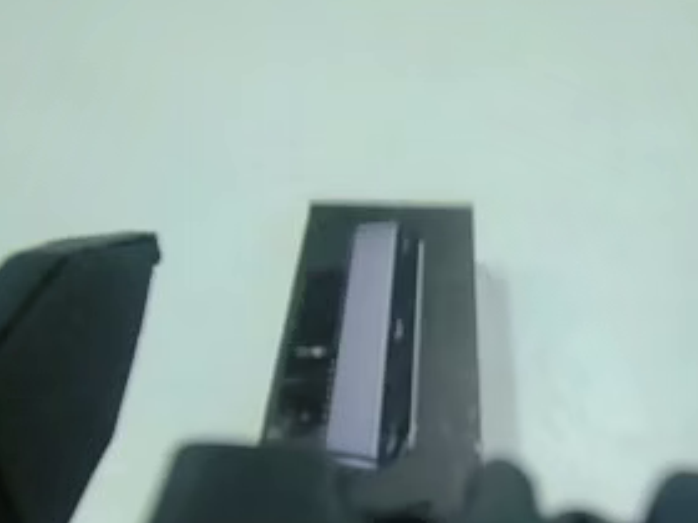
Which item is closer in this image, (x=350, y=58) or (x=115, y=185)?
(x=115, y=185)

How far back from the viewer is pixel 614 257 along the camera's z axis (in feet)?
0.827

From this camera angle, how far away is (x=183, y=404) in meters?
0.226

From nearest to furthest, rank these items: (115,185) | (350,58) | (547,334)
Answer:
(547,334) < (115,185) < (350,58)

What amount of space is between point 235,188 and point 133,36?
142 mm

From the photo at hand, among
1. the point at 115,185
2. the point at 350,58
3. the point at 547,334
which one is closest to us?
the point at 547,334

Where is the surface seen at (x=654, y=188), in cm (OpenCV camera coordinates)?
(12.0, -2.9, 27.9)

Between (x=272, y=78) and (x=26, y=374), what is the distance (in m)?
0.289

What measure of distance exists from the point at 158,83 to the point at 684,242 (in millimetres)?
245

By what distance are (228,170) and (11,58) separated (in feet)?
0.491

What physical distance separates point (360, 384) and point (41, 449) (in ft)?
0.354

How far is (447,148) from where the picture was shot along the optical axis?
306mm

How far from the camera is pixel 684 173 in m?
0.285

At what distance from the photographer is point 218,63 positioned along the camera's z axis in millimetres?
370

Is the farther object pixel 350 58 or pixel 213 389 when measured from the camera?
pixel 350 58

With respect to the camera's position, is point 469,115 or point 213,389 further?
point 469,115

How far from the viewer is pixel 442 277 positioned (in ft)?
0.701

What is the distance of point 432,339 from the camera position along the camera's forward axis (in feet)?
0.644

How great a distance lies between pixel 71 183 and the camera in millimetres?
312

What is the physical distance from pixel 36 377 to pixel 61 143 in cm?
26.8

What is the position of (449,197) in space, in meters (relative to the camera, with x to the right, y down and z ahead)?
(0.039, -0.024, 0.282)

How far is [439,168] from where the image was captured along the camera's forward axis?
29.6 cm

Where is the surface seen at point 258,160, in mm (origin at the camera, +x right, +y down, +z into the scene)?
(-36, -41, 311)
